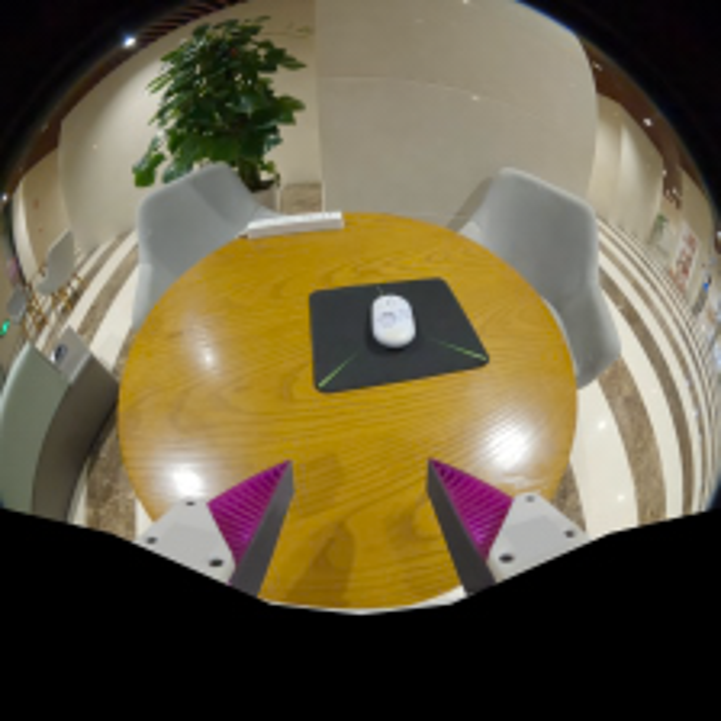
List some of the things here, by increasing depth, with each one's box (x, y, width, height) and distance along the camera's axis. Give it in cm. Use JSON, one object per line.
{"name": "white computer mouse", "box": [370, 296, 45, 52], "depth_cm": 38.5}
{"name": "black mouse pad", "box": [309, 280, 180, 113], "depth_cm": 38.5}
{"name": "white power strip", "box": [248, 212, 96, 26], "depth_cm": 59.4}
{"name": "gray chair", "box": [460, 167, 161, 219], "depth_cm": 84.9}
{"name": "gray chair", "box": [132, 164, 148, 164], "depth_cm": 95.2}

